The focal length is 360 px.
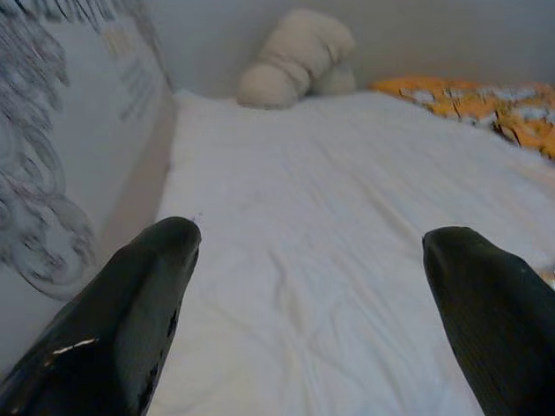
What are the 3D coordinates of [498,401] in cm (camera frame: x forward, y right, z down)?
(6.8, 4.2, 3.7)

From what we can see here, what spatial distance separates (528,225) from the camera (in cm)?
50.3

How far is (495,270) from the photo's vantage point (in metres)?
0.073

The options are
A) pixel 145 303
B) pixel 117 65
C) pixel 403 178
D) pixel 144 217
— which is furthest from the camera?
pixel 403 178

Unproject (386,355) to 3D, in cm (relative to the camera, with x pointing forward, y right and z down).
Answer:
(29.5, 9.0, 12.2)

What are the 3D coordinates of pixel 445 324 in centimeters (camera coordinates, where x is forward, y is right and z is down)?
(9.0, 4.2, 2.9)

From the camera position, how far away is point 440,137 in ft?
2.743

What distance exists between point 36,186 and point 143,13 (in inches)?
37.10

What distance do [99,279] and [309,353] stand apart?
25.3 centimetres

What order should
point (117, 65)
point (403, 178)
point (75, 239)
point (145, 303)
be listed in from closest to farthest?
point (145, 303) → point (75, 239) → point (117, 65) → point (403, 178)

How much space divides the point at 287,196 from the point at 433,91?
930 mm

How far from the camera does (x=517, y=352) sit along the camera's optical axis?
2.46 inches

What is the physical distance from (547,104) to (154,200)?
1186mm

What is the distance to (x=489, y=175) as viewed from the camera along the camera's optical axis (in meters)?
0.653

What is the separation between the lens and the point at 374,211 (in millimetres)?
524

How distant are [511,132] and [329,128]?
1.429 ft

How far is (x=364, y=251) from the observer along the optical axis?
0.431 meters

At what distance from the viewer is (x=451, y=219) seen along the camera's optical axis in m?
0.513

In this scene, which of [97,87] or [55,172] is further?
[97,87]

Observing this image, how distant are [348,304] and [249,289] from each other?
97 mm

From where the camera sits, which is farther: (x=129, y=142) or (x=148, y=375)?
(x=129, y=142)

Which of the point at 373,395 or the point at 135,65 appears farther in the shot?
the point at 135,65

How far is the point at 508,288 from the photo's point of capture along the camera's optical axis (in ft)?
0.222
